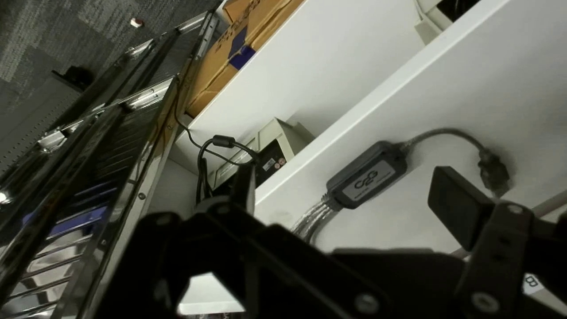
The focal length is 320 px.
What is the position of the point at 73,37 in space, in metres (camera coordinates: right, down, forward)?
(-0.946, -0.551, 1.456)

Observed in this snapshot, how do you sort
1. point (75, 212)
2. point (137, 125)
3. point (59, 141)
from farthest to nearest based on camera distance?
point (59, 141)
point (137, 125)
point (75, 212)

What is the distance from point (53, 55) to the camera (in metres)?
1.498

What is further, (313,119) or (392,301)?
(313,119)

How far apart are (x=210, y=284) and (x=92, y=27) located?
156.5 cm

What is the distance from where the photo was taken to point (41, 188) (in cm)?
57.0

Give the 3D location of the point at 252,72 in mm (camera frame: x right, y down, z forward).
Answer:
(-52, -142, 523)

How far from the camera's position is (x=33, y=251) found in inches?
16.61

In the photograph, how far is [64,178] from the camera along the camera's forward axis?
1.795 feet

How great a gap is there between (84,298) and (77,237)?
0.118 m

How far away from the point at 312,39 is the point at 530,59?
1.119ft

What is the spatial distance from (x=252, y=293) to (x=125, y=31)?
1643 mm

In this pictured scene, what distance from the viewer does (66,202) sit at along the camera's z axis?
1.650 feet

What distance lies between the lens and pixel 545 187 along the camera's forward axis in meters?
0.252

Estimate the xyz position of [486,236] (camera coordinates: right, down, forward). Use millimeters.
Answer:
(58, 22, 93)

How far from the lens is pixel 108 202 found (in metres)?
0.431

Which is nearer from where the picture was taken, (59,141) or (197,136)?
(197,136)

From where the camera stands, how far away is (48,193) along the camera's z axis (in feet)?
1.745

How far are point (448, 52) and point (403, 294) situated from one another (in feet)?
0.504

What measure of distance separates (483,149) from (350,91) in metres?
0.341

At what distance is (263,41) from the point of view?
0.554 m

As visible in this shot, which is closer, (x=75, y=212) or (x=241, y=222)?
(x=241, y=222)

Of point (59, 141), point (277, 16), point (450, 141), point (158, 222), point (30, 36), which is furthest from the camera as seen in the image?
point (30, 36)
